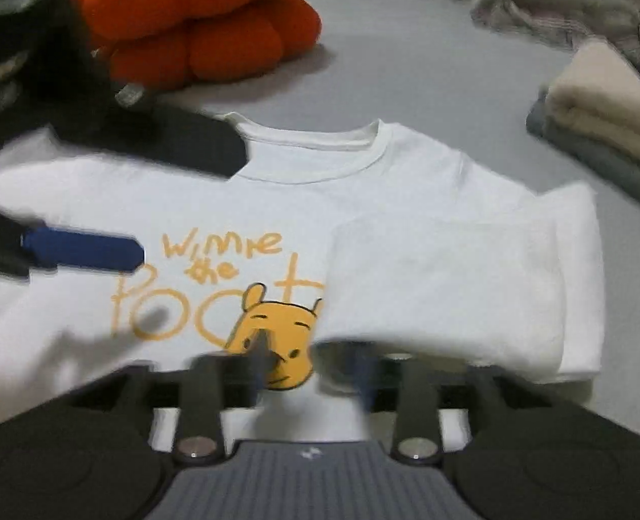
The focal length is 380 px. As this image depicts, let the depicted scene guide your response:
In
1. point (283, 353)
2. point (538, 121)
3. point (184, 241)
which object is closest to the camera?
point (283, 353)

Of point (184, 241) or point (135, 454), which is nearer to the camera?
point (135, 454)

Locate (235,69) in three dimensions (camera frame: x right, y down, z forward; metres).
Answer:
(-0.106, -0.241, 0.427)

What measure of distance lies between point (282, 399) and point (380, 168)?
0.589ft

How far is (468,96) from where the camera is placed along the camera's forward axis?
0.386m

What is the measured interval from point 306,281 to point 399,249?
0.056 m

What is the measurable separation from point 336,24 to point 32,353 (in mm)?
772

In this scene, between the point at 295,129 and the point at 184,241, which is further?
the point at 295,129

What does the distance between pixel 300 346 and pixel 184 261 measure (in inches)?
3.59

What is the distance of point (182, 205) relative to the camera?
0.250 metres

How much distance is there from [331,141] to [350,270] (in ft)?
0.556

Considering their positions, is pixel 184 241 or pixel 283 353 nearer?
pixel 283 353

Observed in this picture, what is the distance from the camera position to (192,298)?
194 mm

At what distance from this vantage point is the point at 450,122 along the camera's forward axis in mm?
338

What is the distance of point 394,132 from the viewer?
11.13 inches

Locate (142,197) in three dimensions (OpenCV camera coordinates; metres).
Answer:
(-0.134, -0.047, 0.261)

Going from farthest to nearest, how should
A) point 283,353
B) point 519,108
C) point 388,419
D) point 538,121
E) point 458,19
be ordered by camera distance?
point 458,19 > point 519,108 > point 538,121 > point 283,353 > point 388,419

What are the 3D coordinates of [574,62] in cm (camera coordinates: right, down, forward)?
(26.1, -19.6, 27.8)

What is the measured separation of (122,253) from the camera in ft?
0.538

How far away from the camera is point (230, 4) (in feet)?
1.205

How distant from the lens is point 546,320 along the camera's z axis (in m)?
0.132

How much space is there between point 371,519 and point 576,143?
359 millimetres

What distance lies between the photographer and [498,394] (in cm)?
7.5
